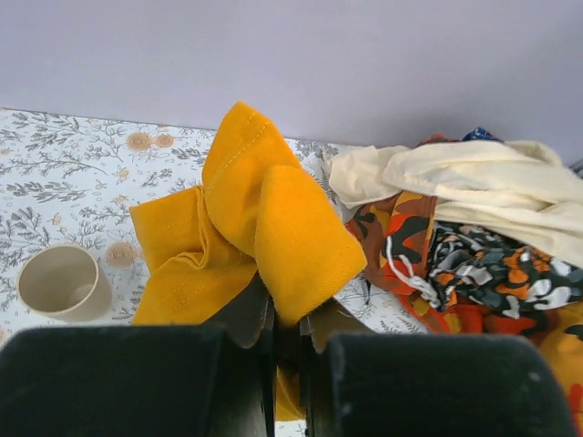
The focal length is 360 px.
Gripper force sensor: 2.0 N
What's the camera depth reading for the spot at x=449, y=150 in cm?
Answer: 47.8cm
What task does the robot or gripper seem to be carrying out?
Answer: Picking up a cloth
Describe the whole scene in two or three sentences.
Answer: A dark gripper at the bottom of the view holds a bunched yellow-orange cloth above a surface with a floral print. A beige cup stands on the left, and a pile of cream and colorful patterned fabric lies on the right. A plain pale wall fills the background.
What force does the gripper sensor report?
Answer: 2.0 N
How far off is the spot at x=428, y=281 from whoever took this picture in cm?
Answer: 46.0cm
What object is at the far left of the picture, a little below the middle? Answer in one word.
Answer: Cup
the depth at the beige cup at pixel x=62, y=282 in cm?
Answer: 42.6cm
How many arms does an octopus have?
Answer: Eight
